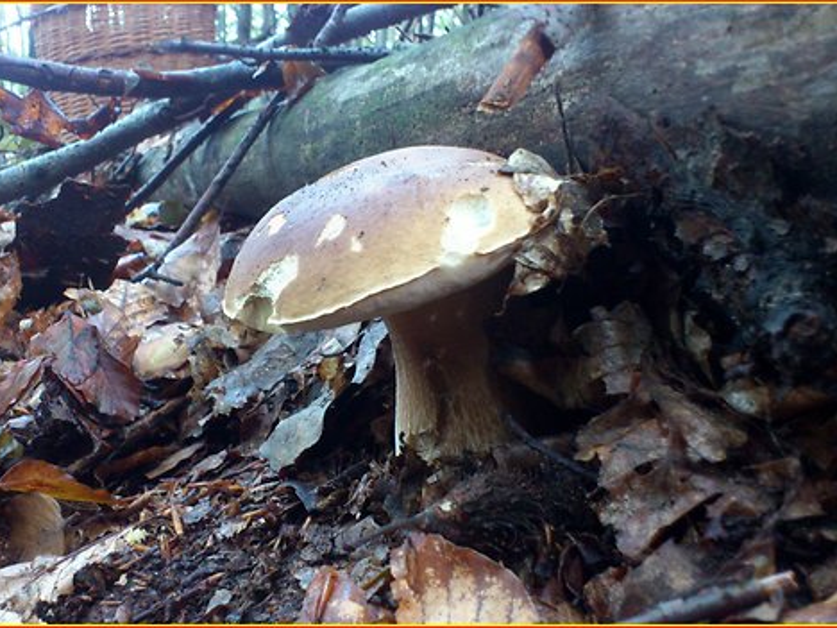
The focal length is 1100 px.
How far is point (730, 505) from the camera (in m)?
0.41
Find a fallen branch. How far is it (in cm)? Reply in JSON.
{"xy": [42, 169], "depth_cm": 86.3}
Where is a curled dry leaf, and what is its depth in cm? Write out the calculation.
Location: (49, 483)
Endpoints: (4, 475), (117, 500)
Span in pixels = √((117 - 4)² + (500 - 475)²) = 116 px
True span ≈ 5.7 cm
Distance from the camera = focal length · true span / span in pixels = 1100 · 5.7 / 116 = 54.1 cm
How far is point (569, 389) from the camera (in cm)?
49.2
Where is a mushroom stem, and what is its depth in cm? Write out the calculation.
Location: (448, 374)
Endpoints: (442, 457), (455, 294)
Span in pixels = √((455 - 442)² + (457 - 294)²) = 164 px
True span ≈ 7.6 cm
Distance from the camera = focal length · true span / span in pixels = 1100 · 7.6 / 164 = 51.0 cm
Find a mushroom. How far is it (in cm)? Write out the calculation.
Location: (406, 276)
Endpoints: (299, 190), (507, 430)
Span in pixels = √((507 - 299)² + (430 - 190)²) = 318 px
True span ≈ 13.4 cm
Distance from the camera = focal length · true span / span in pixels = 1100 · 13.4 / 318 = 46.4 cm
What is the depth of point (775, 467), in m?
0.41
